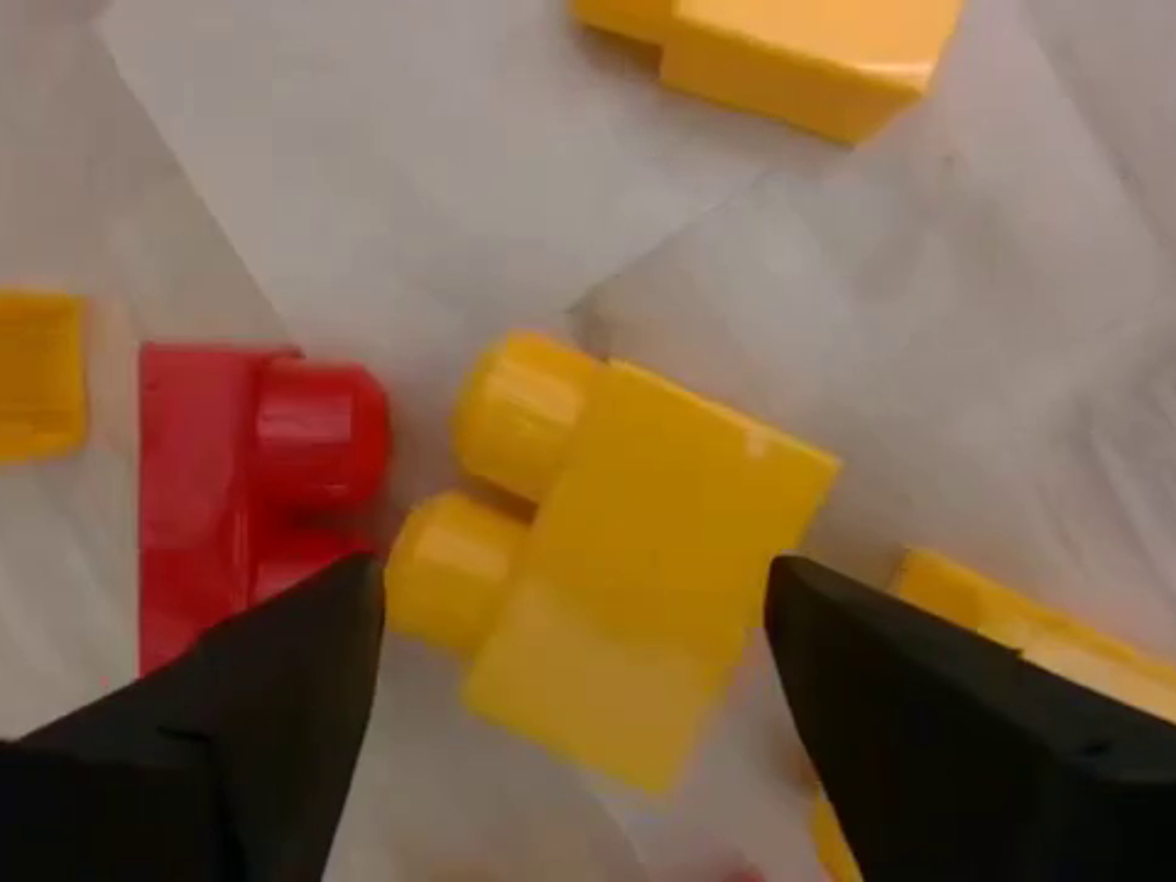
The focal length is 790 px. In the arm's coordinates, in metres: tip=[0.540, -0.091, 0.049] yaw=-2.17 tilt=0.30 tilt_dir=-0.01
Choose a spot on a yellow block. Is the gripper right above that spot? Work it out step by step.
Yellow block: at (630, 576)
Where the gripper would land: (594, 551)
Error right in the picture ≈ 0.006 m
Error up in the picture ≈ -0.004 m
Picture right, in the arm's axes = (cos(yaw), sin(yaw)) = (cos(-2.17), sin(-2.17)) = (-0.564, -0.826)
Picture up, in the arm's axes = (-sin(yaw), cos(yaw)) = (0.826, -0.564)
Move = error right × picture right + error up × picture up = 0.006 × (-0.564, -0.826) + (-0.004) × (0.826, -0.564) = (-0.007, -0.003) m
New position = tip + move = (0.540, -0.091) + (-0.007, -0.003) = (0.533, -0.094) m
Distance to move = √((-0.007)² + (-0.003)²) = 0.008 m
Lined up (within 0.02 m)? 0.008 < 0.02, so yes
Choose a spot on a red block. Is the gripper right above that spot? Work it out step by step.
Red block: at (251, 478)
Where the gripper would land: (594, 551)
Error right in the picture ≈ -0.058 m
Error up in the picture ≈ 0.010 m
Picture right, in the arm's axes = (cos(yaw), sin(yaw)) = (cos(-2.17), sin(-2.17)) = (-0.564, -0.826)
Picture up, in the arm's axes = (-sin(yaw), cos(yaw)) = (0.826, -0.564)
Move = error right × picture right + error up × picture up = -0.058 × (-0.564, -0.826) + 0.010 × (0.826, -0.564) = (0.041, 0.042) m
New position = tip + move = (0.540, -0.091) + (0.041, 0.042) = (0.581, -0.049) m
Distance to move = √(0.041² + 0.042²) = 0.059 m
Lined up (within 0.02 m)? 0.059 ≥ 0.02, so no
